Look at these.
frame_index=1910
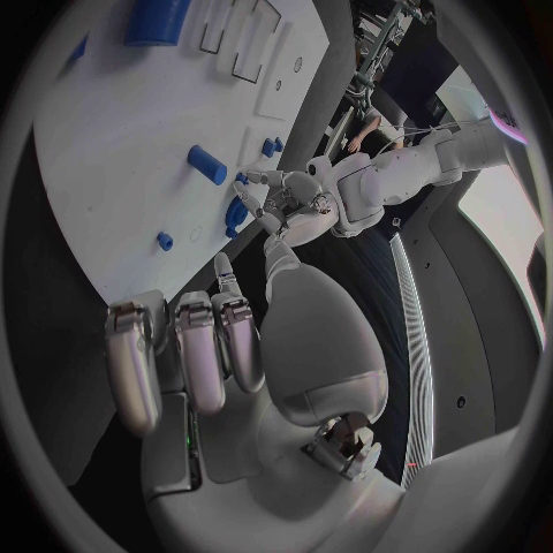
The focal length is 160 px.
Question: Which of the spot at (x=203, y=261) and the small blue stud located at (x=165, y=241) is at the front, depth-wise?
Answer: The small blue stud located at (x=165, y=241) is closest.

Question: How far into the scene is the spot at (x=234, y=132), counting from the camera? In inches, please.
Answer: 6.1 inches or so.

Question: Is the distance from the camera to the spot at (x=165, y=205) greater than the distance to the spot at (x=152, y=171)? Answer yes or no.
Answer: yes

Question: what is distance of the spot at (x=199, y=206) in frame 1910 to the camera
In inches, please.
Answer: 6.9 inches.

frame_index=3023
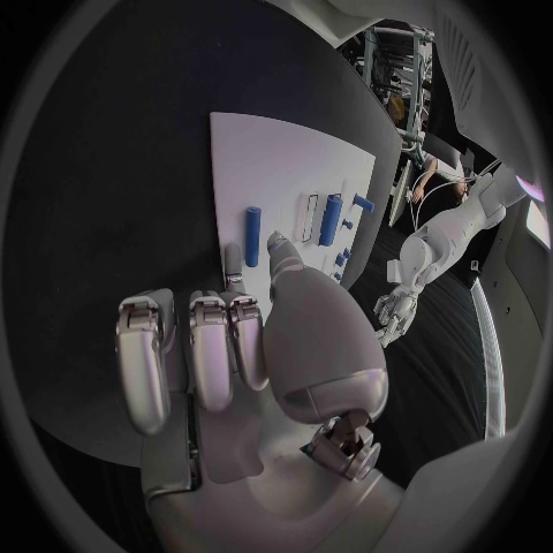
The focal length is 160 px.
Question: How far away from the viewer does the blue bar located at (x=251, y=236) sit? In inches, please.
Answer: Close to 5.8 inches.

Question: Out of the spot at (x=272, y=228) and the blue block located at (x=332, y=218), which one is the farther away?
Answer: I'd go with the blue block located at (x=332, y=218).

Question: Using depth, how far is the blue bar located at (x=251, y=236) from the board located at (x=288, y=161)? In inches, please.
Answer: They're about 3.1 inches apart.

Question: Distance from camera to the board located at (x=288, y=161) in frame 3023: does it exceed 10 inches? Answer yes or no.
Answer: no

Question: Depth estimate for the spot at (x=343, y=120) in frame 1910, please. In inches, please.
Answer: Roughly 44.5 inches from the viewpoint.

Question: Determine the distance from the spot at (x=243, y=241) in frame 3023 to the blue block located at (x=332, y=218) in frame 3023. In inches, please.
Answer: ~5.3 inches

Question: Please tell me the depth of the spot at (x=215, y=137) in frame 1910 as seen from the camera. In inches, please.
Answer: 5.3 inches from the camera.

